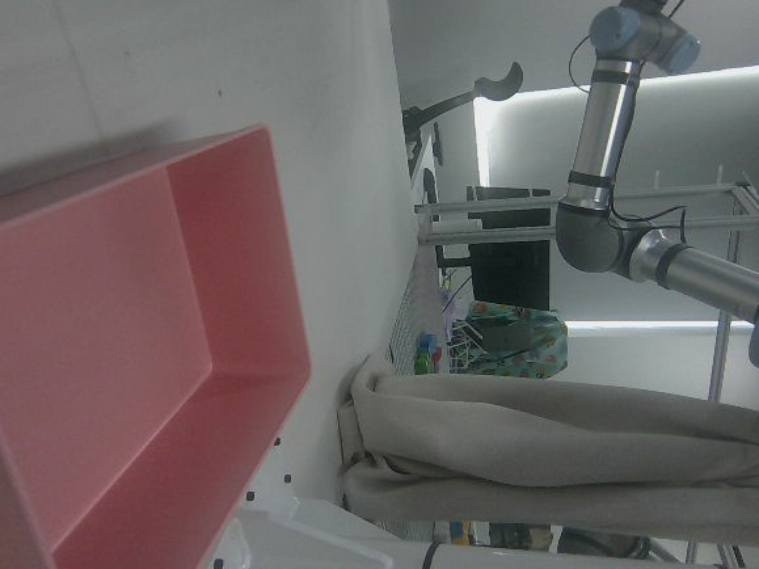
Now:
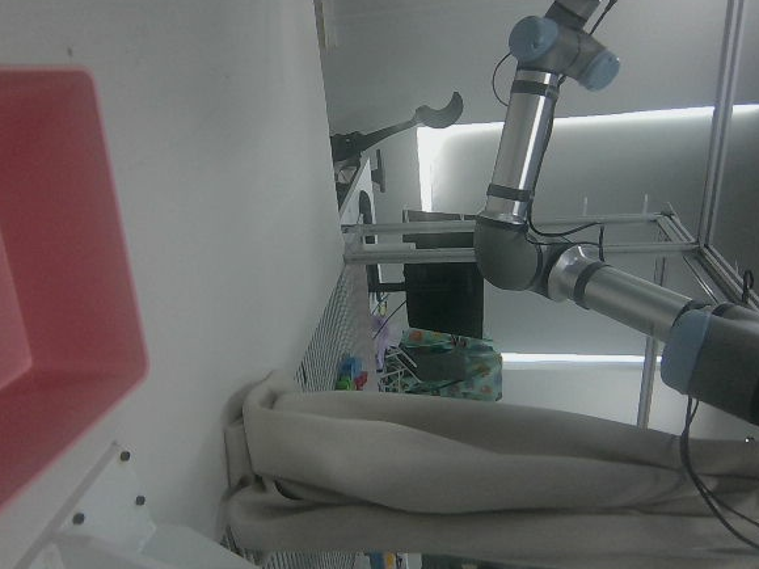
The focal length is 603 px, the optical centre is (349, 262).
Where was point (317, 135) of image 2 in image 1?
[394, 125]
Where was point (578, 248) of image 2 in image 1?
[660, 231]
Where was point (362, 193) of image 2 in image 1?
[426, 171]
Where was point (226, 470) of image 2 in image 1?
[339, 447]
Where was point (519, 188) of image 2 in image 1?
[601, 174]
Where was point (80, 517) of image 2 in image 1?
[251, 495]
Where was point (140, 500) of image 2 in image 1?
[288, 478]
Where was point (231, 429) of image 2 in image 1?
[343, 410]
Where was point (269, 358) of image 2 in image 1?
[365, 343]
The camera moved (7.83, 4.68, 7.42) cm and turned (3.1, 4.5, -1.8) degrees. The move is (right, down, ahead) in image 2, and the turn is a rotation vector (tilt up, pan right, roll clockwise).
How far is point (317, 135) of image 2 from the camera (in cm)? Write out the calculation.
In image 1: (394, 125)
Lens distortion: small
With the camera's turn undone = (394, 125) rotated by (-3.1, -4.5, 1.8) degrees = (350, 160)
Shift in x = 350 - 317 = 33 px
Pixels from centre = 350 - 349 = 1 px
Depth = (focal length * move right - pixels from centre * move ahead) / shift = (603 * 7.83 - 1 * 7.42) / 33 = (4721.49 - 7.42) / 33 = 4714.07 / 33 = 142.9 cm
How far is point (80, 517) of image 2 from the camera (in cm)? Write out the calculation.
In image 1: (251, 495)
Lens distortion: small
With the camera's turn undone = (251, 495) rotated by (-3.1, -4.5, 1.8) degrees = (191, 534)
Shift in x = 191 - 80 = 111 px
Pixels from centre = 191 - 349 = -158 px
Depth = (focal length * move right - pixels from centre * move ahead) / shift = (603 * 7.83 - (-158) * 7.42) / 111 = (4721.49 - (-1172.36)) / 111 = 5893.85 / 111 = 53.1 cm
